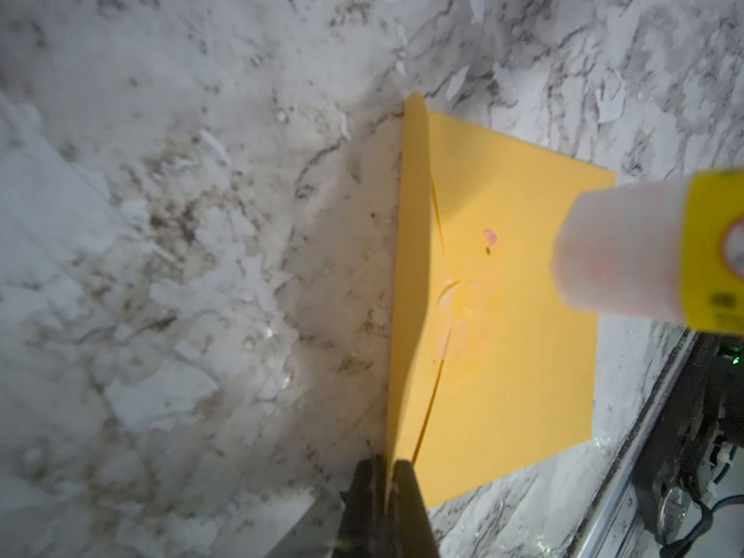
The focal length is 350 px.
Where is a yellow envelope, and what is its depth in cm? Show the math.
Pixel: (492, 359)
Endpoints: (489, 481), (510, 137)
Size in the image = sqrt((510 - 489)**2 + (481 - 137)**2) = 345 px
True size ~ 10.7 cm
Depth = focal length * true size / size in the image = 350 * 10.7 / 345 = 10.9 cm
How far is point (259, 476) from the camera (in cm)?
8.0
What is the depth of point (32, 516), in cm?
5.9
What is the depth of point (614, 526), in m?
0.188
